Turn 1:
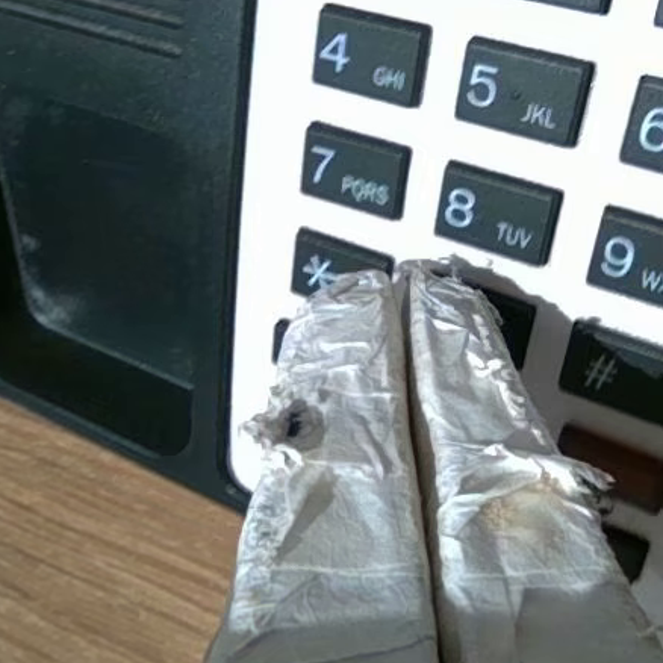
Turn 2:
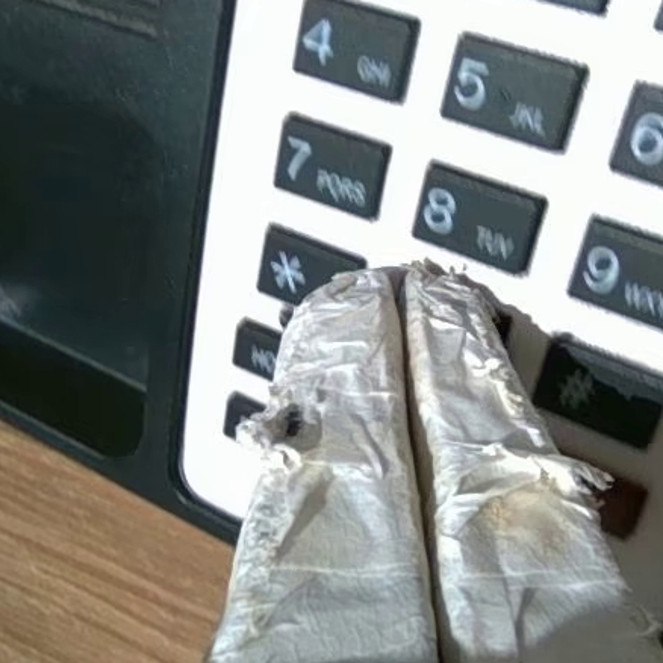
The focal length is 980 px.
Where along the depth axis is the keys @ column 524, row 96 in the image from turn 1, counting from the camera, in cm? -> About 10.8 cm.
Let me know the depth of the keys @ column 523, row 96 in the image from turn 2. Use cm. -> About 10.3 cm.
